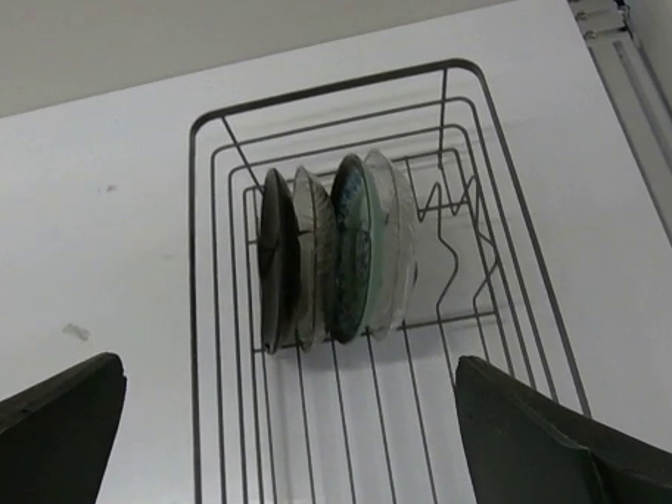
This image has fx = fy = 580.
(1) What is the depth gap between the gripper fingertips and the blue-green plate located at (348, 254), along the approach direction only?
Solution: 0.210 m ahead.
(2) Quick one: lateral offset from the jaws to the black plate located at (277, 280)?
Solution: Just about 0.018 m to the left.
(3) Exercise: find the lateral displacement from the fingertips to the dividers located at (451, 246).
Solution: 0.132 m to the right, approximately.
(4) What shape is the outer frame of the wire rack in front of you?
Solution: Rectangular with rounded corners
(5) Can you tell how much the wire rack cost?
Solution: I can't tell the rack's price from a photo.
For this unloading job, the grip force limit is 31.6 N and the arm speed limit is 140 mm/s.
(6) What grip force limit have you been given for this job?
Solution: 31.6 N
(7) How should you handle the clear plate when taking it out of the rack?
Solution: Grip its rim gently, lift straight up
